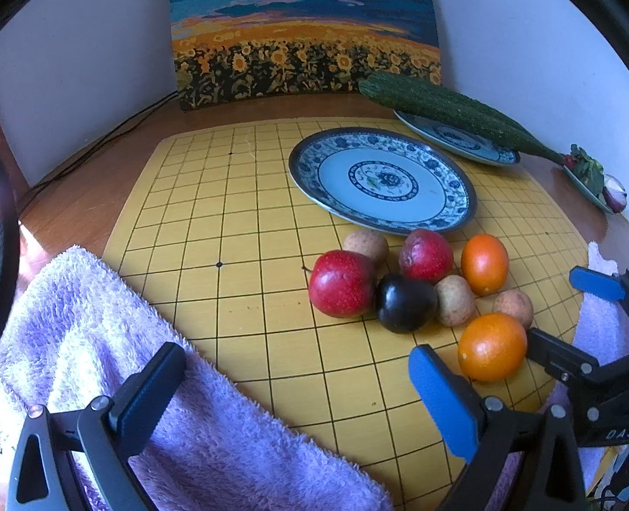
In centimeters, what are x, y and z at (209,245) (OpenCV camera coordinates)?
(-6.4, -0.7, 15.5)

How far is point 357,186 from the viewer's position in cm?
19.2

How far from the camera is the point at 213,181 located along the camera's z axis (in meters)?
0.201

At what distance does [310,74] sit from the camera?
368mm

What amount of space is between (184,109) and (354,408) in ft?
1.450

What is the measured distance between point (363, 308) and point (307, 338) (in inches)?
1.18

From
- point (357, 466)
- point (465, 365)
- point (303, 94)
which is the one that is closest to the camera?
point (357, 466)

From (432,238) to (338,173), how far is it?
10.1cm

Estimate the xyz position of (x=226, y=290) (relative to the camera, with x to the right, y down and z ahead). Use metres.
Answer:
(-0.046, 0.018, 0.135)

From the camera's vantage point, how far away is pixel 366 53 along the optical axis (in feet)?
1.201

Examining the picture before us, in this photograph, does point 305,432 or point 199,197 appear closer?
point 305,432

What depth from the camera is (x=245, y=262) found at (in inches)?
5.81

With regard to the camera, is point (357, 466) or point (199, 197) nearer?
point (357, 466)

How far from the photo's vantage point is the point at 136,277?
0.137 meters

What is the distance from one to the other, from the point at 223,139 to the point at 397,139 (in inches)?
6.97

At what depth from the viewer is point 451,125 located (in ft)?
0.874

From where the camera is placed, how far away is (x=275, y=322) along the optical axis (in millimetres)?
124
